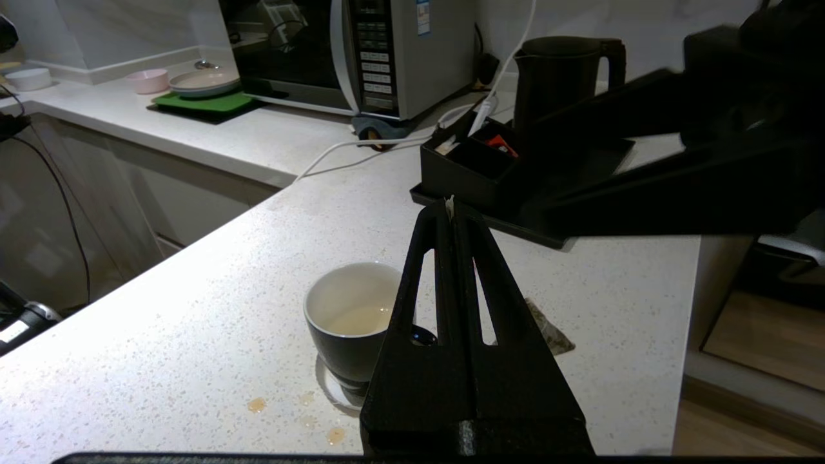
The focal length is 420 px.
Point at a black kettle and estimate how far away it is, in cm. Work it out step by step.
Location: (557, 60)
Edge pixels: (517, 90), (619, 40)
Span in the image = sqrt((619 - 517)^2 + (90 - 40)^2) = 114 px
Physical span ≈ 17.3 cm
Depth = focal length * physical span / span in the image = 420 * 17.3 / 114 = 63.7 cm
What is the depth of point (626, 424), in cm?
34.3
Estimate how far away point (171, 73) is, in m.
1.535
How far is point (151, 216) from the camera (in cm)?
132.2
